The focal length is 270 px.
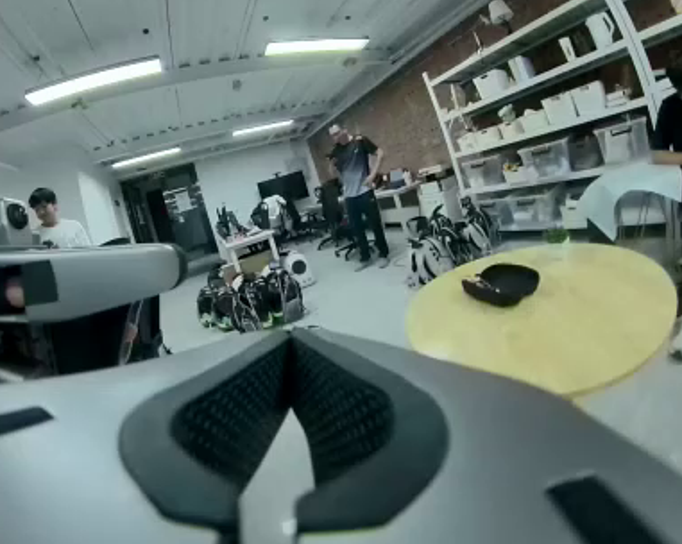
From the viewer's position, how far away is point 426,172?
3.423 meters

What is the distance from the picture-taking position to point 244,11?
1.548 metres

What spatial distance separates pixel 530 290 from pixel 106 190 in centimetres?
570.4

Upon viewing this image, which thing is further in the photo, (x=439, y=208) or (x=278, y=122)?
(x=278, y=122)

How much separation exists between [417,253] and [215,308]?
1.920 metres

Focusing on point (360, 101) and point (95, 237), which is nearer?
point (95, 237)

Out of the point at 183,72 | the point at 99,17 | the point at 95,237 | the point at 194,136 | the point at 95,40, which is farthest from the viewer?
the point at 194,136

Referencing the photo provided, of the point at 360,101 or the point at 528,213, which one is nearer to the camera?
the point at 528,213

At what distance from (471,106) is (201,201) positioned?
14.322 feet

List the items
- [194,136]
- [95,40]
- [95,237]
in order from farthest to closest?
[194,136] > [95,237] > [95,40]

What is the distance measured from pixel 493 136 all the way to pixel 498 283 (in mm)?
2397

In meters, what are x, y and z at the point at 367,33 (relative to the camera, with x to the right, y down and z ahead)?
(0.486, -2.948, 2.599)

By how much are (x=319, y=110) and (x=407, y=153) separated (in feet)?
6.696

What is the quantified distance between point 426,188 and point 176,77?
3317mm

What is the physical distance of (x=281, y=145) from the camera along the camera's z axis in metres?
4.750

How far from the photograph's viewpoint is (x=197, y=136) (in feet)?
12.332

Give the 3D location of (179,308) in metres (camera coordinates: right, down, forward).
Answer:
(-2.194, 0.613, 3.441)

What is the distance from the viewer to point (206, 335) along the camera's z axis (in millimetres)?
2534

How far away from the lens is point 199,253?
454.5 cm

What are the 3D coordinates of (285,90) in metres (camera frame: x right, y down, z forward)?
(-0.823, -2.900, 3.628)

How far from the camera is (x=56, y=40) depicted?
825 mm

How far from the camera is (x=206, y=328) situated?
267.4cm

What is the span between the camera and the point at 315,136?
4998 millimetres
